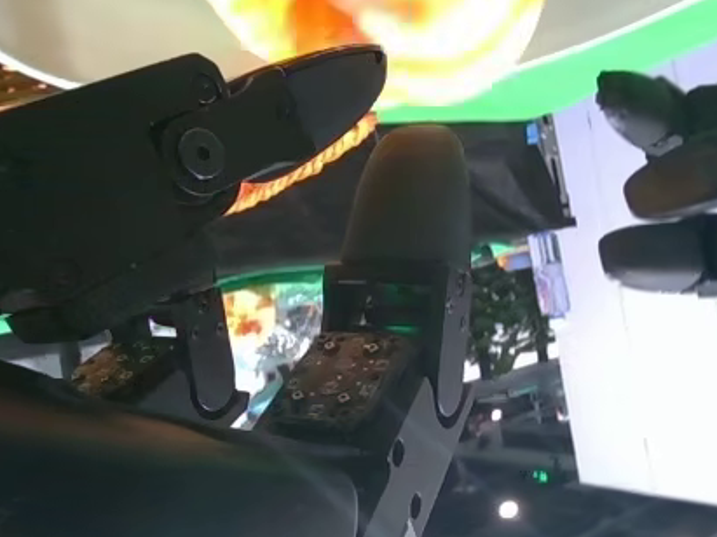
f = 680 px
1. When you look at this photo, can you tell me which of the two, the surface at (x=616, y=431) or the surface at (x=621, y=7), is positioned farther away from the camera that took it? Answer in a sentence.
Between the surface at (x=621, y=7) and the surface at (x=616, y=431), the one that lies farther from the camera is the surface at (x=616, y=431).
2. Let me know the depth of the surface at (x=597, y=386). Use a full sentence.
The distance from the camera to the surface at (x=597, y=386) comes out to 291 cm.
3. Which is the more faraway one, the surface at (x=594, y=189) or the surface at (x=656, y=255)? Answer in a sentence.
Of the surface at (x=594, y=189) and the surface at (x=656, y=255), the camera is farther from the surface at (x=594, y=189).
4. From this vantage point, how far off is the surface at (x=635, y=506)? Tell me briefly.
The surface at (x=635, y=506) sits 546 cm from the camera.
